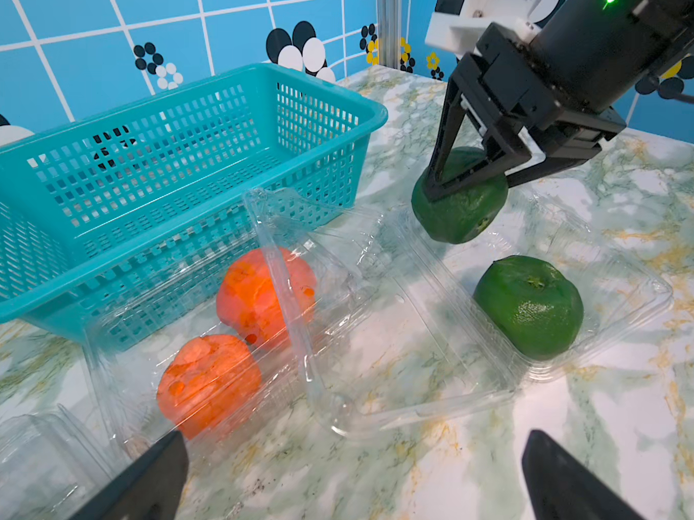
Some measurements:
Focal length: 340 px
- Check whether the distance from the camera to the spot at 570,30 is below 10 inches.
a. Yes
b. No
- a
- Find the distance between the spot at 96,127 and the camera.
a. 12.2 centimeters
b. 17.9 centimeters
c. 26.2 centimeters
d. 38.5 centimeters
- d
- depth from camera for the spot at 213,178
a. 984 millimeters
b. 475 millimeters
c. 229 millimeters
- b
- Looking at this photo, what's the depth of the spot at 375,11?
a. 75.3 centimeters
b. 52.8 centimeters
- a
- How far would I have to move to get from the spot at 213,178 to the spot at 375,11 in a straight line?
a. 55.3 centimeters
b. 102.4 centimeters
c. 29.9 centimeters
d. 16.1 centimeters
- a
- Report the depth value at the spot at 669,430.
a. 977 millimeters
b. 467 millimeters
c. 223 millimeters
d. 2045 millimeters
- c
